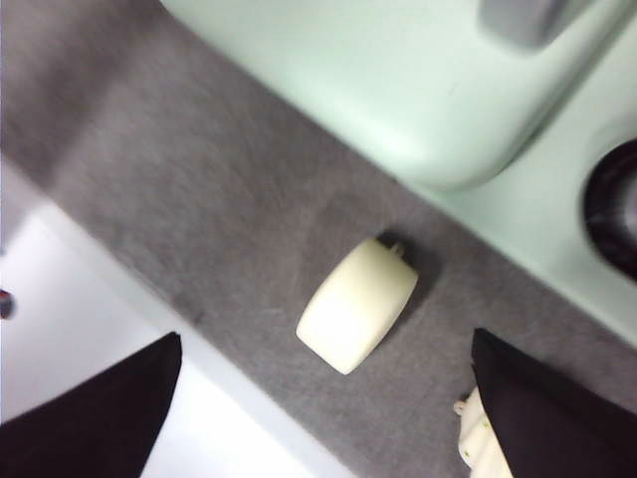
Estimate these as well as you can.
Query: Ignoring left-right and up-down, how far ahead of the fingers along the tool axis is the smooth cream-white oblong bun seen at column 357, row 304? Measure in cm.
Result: 7
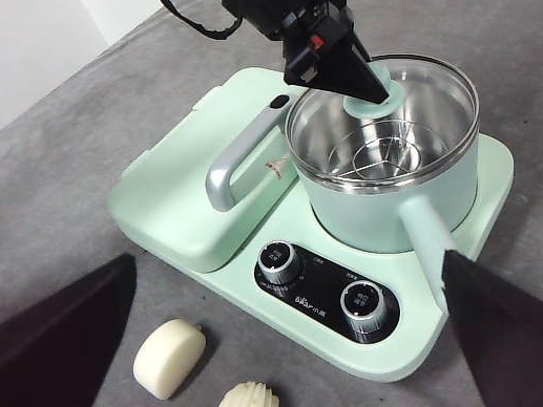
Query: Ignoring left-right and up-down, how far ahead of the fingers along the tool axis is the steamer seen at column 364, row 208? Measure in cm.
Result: 21
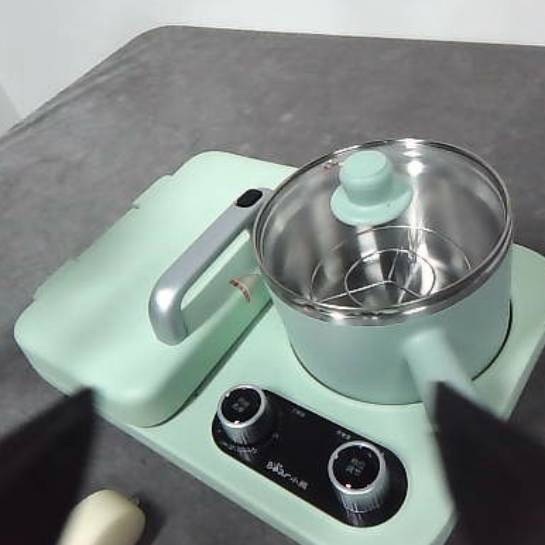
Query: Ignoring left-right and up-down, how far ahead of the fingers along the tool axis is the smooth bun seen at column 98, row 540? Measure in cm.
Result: 21
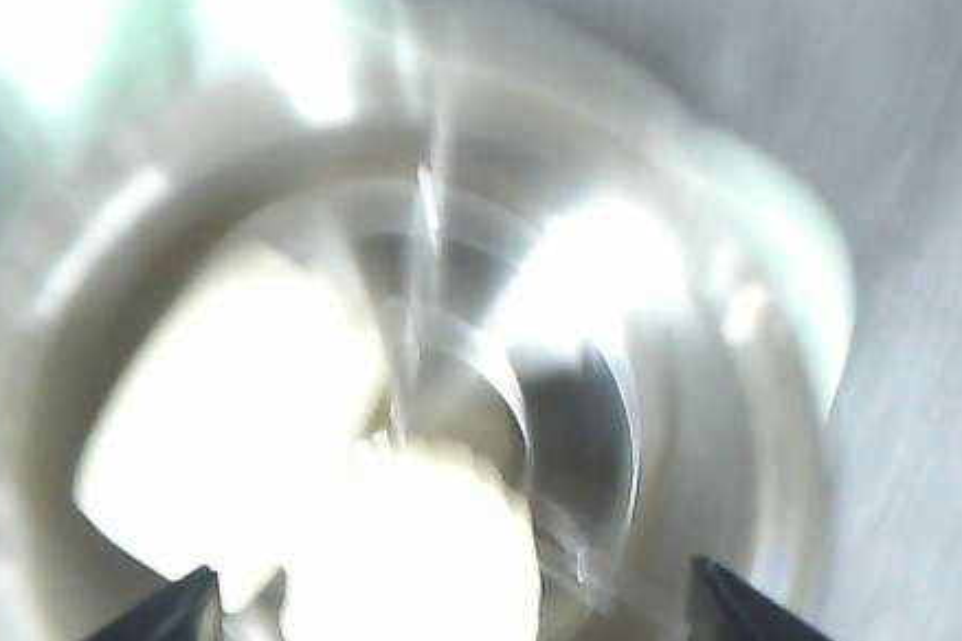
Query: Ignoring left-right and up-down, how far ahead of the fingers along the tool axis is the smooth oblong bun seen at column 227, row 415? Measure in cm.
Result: 6
